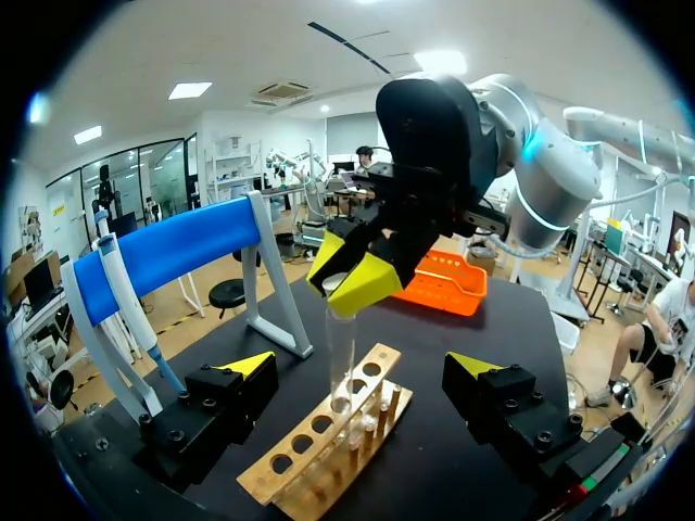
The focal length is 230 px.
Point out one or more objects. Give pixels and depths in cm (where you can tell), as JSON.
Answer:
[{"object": "tube", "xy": [339, 347]}, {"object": "blue stand", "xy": [179, 248], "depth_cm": 20.6}, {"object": "pipette", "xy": [128, 315]}, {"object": "rack", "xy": [327, 440], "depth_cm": 16.9}]

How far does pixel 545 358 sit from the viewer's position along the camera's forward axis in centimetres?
32.7

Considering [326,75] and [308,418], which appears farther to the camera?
[326,75]

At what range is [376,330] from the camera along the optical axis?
44.2cm

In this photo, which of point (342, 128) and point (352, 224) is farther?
point (342, 128)

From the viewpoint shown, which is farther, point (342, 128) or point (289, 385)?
point (342, 128)

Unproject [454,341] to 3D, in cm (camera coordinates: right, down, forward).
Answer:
(18.7, 13.7, 40.5)

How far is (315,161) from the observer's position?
3.051 m

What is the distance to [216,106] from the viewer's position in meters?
2.967

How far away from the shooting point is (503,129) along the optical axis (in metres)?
0.141

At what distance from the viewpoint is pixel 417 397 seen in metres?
0.299

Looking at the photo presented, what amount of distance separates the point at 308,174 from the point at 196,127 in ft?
10.679

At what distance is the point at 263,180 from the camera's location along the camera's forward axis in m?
4.500

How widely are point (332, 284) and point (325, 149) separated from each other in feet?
22.237

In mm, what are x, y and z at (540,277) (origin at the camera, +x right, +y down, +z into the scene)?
(2089, 73, 2040)

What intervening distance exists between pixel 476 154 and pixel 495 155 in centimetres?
5.5

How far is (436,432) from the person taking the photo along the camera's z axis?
24.2cm

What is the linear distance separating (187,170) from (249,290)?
18.871ft
